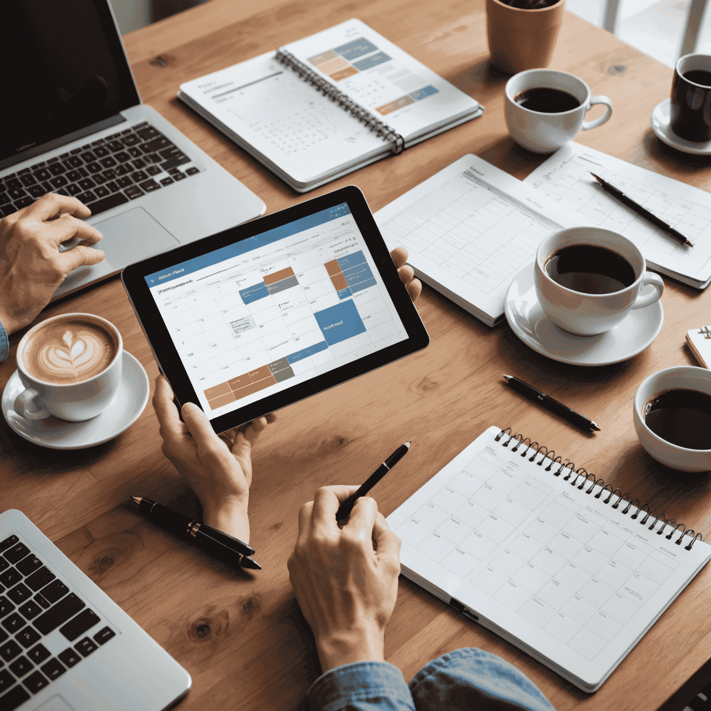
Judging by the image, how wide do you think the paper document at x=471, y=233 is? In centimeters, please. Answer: 19.4 cm
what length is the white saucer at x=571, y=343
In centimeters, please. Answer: 13.6 cm
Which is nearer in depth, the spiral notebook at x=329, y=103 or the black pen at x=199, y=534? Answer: the black pen
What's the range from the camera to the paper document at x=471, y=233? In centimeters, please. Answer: 110.6 cm
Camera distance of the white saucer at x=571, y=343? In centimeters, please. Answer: 101.0 cm
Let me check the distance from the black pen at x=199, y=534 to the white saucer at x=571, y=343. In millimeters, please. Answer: 376 mm
